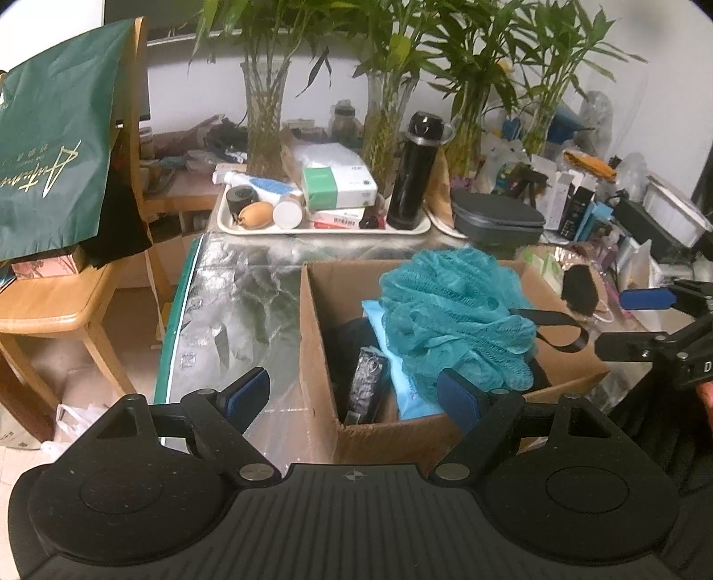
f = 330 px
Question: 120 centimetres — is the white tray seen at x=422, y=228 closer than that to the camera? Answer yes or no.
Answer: yes

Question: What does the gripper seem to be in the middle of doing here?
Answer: It seems to be reaching toward an open box of items, perhaps to pick something up or put it in.

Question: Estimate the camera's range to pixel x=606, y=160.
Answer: 110.7 centimetres

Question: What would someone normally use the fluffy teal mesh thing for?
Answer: It is normally used to lather soap and scrub the body while washing.

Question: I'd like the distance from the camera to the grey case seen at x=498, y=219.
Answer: 60.3 centimetres

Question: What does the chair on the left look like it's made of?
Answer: It looks like it is made of light-coloured wood.

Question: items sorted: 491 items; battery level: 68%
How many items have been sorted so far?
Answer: 491 items

